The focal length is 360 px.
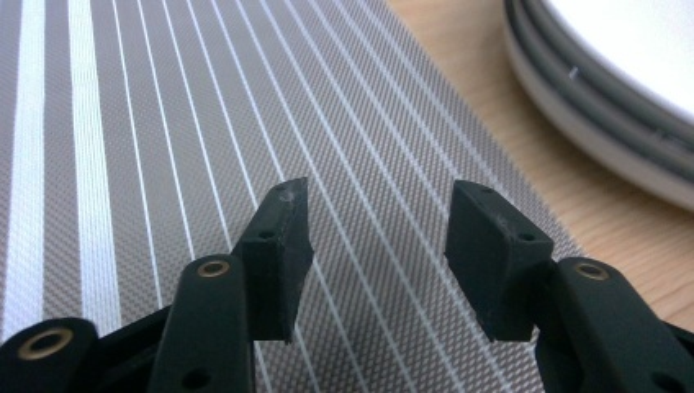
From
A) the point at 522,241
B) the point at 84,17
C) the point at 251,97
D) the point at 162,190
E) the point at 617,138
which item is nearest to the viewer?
the point at 522,241

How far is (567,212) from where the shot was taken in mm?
134

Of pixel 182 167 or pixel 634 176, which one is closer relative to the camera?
pixel 634 176

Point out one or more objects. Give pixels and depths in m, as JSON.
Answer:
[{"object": "striped mat", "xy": [203, 123], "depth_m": 0.153}, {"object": "stacked plates", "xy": [604, 105], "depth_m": 0.107}]

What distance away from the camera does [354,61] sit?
0.570 feet

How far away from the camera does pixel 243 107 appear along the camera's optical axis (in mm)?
158

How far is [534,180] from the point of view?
140mm

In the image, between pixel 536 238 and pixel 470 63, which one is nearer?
pixel 536 238

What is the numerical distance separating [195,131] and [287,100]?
0.04 metres

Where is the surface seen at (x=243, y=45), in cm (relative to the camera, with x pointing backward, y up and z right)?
(-17.9, 7.7, -5.3)

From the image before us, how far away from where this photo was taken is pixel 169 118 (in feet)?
0.51

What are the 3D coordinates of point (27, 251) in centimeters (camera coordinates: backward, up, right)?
(-12.3, -1.9, -11.2)

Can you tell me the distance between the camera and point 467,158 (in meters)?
0.14

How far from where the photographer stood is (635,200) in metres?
0.14

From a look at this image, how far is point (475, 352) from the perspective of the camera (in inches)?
4.25

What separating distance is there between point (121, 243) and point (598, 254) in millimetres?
169

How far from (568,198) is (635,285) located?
0.118ft

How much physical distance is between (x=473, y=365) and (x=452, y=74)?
0.419 feet
